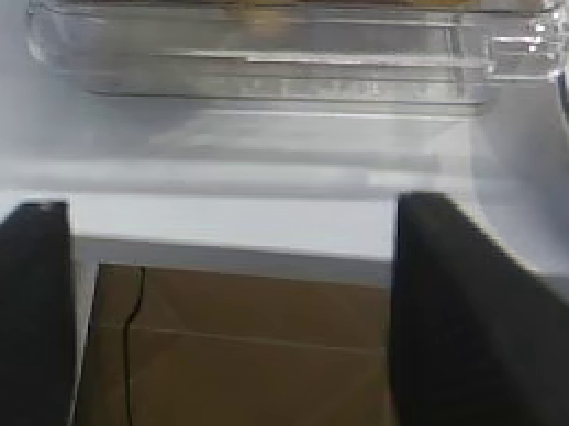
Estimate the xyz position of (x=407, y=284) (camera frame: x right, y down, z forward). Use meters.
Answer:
(0.013, 0.007, 0.114)

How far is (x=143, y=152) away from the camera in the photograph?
29.6 cm

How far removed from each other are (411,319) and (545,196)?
19.1 centimetres

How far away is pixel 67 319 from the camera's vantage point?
0.379ft

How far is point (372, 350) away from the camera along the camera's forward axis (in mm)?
1102

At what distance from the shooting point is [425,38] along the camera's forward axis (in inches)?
10.41

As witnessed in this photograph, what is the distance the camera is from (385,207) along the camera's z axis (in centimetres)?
29.3

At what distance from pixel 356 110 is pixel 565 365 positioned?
220 millimetres

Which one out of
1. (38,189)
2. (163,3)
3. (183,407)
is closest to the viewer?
(163,3)

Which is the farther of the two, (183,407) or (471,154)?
(183,407)

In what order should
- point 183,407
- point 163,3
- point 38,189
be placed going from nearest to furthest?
point 163,3 < point 38,189 < point 183,407

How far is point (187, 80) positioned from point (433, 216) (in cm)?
17.3

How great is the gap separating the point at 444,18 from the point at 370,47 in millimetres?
19

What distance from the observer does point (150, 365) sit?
3.551 ft

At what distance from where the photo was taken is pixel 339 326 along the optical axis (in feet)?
3.64

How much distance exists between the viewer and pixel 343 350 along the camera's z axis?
3.612 ft

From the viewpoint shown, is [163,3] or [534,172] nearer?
[163,3]

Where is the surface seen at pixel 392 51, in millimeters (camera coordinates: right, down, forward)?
(27, -40, 267)

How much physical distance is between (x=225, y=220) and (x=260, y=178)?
1.6cm

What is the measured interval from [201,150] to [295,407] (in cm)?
80.1

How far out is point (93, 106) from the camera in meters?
0.30

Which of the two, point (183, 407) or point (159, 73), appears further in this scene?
point (183, 407)

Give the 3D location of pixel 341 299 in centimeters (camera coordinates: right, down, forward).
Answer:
(5.7, 8.7, 112.2)
